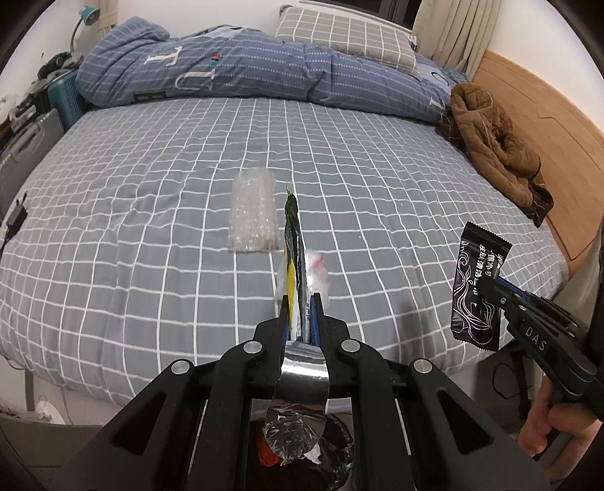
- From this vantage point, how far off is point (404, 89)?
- I'd estimate 67.9 centimeters.
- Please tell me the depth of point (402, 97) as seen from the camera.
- It's about 69.8 centimeters away.
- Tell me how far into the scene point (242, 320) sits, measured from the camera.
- Somewhere near 25.4 centimeters.
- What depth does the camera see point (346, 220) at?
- Approximately 37.3 centimeters.
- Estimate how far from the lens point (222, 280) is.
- It's about 28.2 centimeters away.
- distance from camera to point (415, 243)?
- 37.4 centimeters from the camera.
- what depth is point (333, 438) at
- The camera is 39.6 centimeters from point (333, 438).
